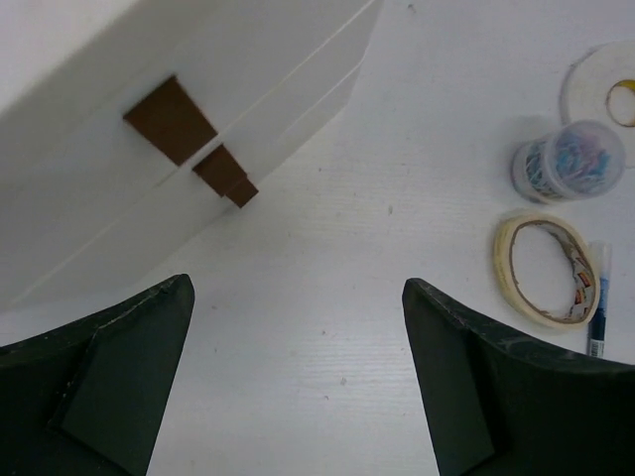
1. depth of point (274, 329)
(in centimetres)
33.0 centimetres.
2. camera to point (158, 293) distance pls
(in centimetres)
12.2 centimetres.
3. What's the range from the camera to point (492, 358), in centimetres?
7.7 centimetres.
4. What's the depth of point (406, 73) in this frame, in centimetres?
33.7 centimetres.
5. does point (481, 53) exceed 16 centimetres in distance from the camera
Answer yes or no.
Yes.
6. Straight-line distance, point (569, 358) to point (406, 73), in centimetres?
31.5 centimetres.
